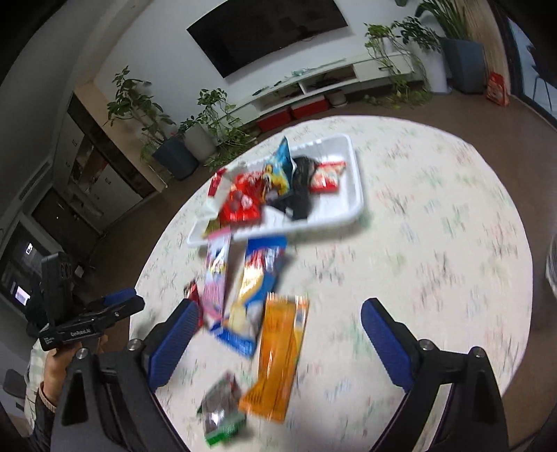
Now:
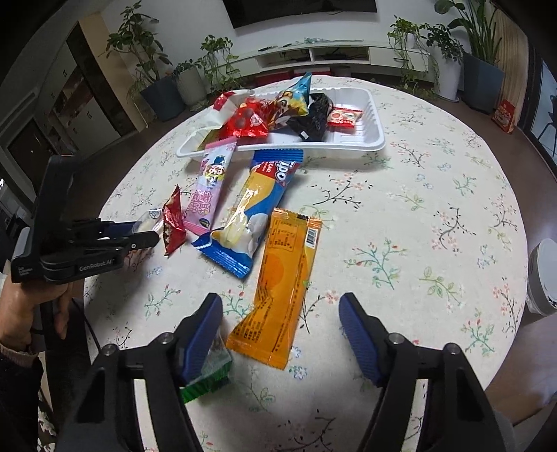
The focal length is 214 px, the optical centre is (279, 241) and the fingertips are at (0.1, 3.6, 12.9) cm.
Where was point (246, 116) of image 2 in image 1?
[238, 200]
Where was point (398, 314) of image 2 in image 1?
[376, 381]
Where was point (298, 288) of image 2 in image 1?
[288, 364]
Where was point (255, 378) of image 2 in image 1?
[262, 430]
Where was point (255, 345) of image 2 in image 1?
[259, 405]
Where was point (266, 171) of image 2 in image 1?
[256, 265]
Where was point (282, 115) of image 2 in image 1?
[270, 190]
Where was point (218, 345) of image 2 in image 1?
[233, 407]
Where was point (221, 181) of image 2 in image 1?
[224, 272]
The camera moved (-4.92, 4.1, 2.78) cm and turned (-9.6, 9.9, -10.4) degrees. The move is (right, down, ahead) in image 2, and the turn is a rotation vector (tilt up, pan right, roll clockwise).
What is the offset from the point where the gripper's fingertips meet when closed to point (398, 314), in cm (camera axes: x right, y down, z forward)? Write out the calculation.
Match in image 1: (376, 381)
Lens distortion: large, but it mostly cancels out here
Corrected for the turn = (376, 381) rotated by (9.6, -9.9, 10.4) degrees = (308, 339)
Disparity in x = 308 − 398 = -90 px
Pixels from centre = 308 − 279 = 29 px
Depth = (focal length × move right − pixels from centre × move ahead) / disparity = (214 × (-4.92) − 29 × 2.78) / (-90) = (-1052.88 − 80.62) / (-90) = -1133.5 / (-90) = 12.6 cm
Right of the camera ≈ 8.3 cm
Down from the camera ≈ 5.0 cm
Offset = (right, down, depth) − fingertips = (8.3, 5.0, 12.6) − (0.1, 3.6, 12.9) = (8.2, 1.4, -0.3) cm
Would the fingertips close on that exact spot? no
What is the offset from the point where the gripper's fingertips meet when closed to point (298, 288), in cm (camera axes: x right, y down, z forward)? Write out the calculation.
Match in image 1: (288, 364)
Lens distortion: large, but it mostly cancels out here
Corrected for the turn = (288, 364) rotated by (9.6, -9.9, 10.4) degrees = (234, 318)
Disparity in x = 234 − 298 = -64 px
Pixels from centre = 234 − 279 = -45 px
Depth = (focal length × move right − pixels from centre × move ahead) / disparity = (214 × (-4.92) − (-45) × 2.78) / (-64) = (-1052.88 − (-125.1)) / (-64) = -927.78 / (-64) = 14.5 cm
Right of the camera = (x − centre x) × depth / focal length = (298 − 279) × 14.5 / 214 = 1.3 cm
Down from the camera = (y − centre y) × depth / focal length = (288 − 241) × 14.5 / 214 = 3.2 cm
Offset = (right, down, depth) − fingertips = (1.3, 3.2, 14.5) − (0.1, 3.6, 12.9) = (1.2, -0.4, 1.6) cm
Would the fingertips close on that exact spot? no
